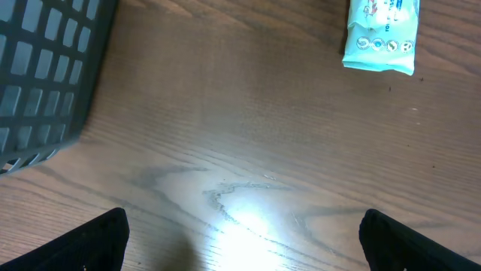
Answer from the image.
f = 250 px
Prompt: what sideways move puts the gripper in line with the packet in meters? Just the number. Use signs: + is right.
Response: 0.151

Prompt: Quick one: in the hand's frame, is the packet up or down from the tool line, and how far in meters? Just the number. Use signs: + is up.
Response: 0.068

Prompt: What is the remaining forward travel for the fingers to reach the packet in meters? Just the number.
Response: 0.213

